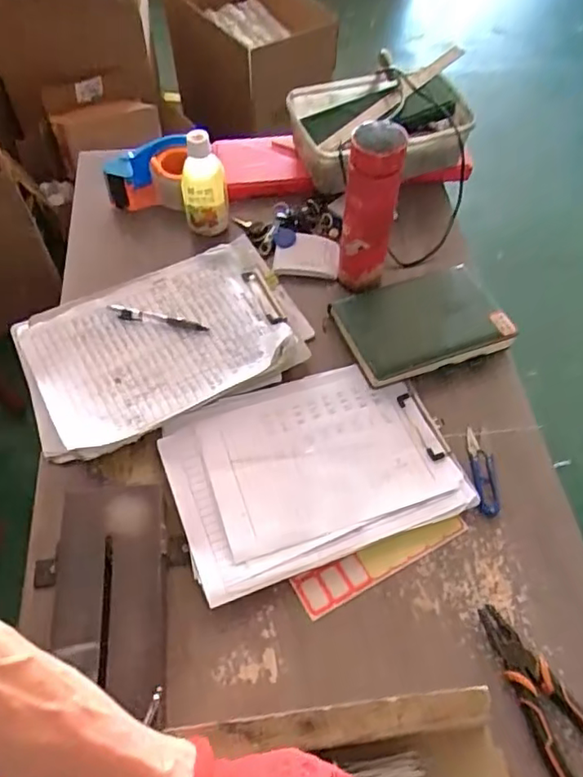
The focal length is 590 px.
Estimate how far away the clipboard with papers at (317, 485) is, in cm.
67.3
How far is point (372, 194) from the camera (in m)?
0.73
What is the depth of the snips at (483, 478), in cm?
68.4
